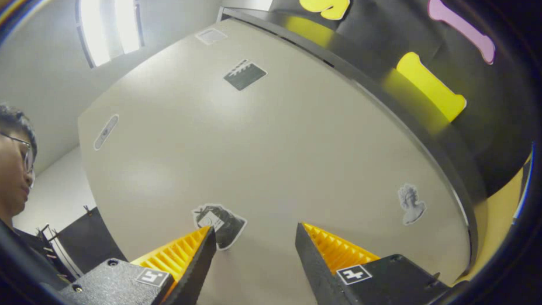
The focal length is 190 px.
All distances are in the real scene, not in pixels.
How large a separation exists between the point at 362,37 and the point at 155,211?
0.70 metres

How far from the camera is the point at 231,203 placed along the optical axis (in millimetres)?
145

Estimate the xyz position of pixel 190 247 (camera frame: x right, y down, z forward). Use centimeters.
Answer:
(-5.0, 6.9, 9.7)

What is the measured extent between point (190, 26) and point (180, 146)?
3.594 ft

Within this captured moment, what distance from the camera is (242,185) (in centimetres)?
15.1

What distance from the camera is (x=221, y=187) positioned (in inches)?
5.90

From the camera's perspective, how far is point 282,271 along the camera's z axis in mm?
126

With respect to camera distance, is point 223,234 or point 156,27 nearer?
point 223,234

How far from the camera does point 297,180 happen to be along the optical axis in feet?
0.50

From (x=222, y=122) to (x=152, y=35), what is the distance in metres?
0.96

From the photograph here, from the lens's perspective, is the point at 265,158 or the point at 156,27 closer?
the point at 265,158

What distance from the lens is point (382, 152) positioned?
0.16 m

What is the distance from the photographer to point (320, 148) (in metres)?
0.16

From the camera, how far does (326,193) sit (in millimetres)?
150

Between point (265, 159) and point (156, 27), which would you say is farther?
point (156, 27)

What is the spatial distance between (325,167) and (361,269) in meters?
0.10

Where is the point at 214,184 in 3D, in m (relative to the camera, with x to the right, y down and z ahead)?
(-0.047, 0.031, 0.150)
